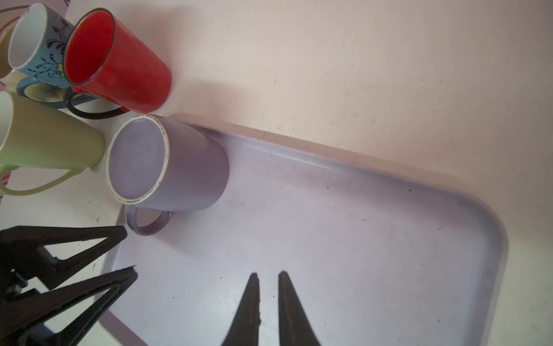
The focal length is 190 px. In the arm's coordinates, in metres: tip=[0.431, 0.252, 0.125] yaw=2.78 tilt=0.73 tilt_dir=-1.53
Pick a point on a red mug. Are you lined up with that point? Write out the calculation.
Red mug: pixel (112, 67)
Going straight down, the gripper lands at: (298, 247)
Offset right in the picture ≈ -0.185 m
Offset up in the picture ≈ 0.180 m
Picture right, in the arm's axes = (cos(yaw), sin(yaw)) = (cos(2.78), sin(2.78)) = (-0.935, 0.354)
Picture up, in the arm's axes = (-sin(yaw), cos(yaw)) = (-0.354, -0.935)
Move = offset right × picture right + offset up × picture up = -0.185 × (-0.935, 0.354) + 0.180 × (-0.354, -0.935) = (0.109, -0.234) m
New position = tip + move = (0.431, 0.252) + (0.109, -0.234) = (0.540, 0.018) m
Length of the move = √(0.109² + (-0.234)²) = 0.258 m
Lined up (within 0.02 m)? 0.258 ≥ 0.02, so no
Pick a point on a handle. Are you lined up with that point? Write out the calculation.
Handle: pixel (154, 227)
Going straight down, the gripper lands at: (298, 247)
Offset right in the picture ≈ -0.173 m
Offset up in the picture ≈ 0.017 m
Picture right, in the arm's axes = (cos(yaw), sin(yaw)) = (cos(2.78), sin(2.78)) = (-0.935, 0.354)
Picture up, in the arm's axes = (-sin(yaw), cos(yaw)) = (-0.354, -0.935)
Move = offset right × picture right + offset up × picture up = -0.173 × (-0.935, 0.354) + 0.017 × (-0.354, -0.935) = (0.156, -0.077) m
New position = tip + move = (0.431, 0.252) + (0.156, -0.077) = (0.587, 0.175) m
Length of the move = √(0.156² + (-0.077)²) = 0.174 m
Lined up (within 0.02 m)? 0.174 ≥ 0.02, so no
